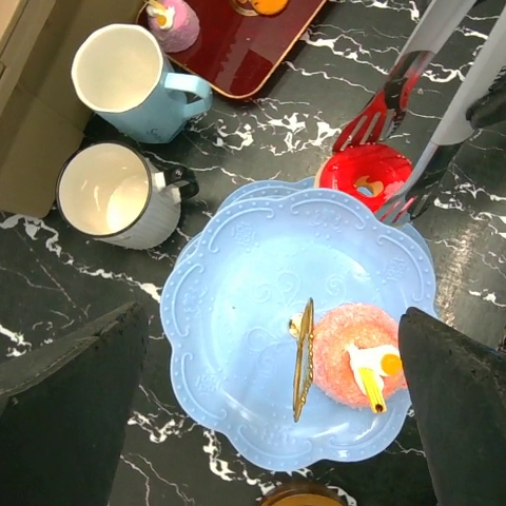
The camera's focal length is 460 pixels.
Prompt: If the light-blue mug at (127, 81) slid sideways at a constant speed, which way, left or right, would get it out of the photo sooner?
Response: Left.

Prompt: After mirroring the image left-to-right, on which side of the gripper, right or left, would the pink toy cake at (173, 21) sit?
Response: Right.

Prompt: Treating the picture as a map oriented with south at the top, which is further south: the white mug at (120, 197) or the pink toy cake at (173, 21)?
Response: The pink toy cake.

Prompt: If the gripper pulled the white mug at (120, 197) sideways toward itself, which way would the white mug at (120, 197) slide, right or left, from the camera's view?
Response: Right.

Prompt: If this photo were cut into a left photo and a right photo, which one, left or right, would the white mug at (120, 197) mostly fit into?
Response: Left.

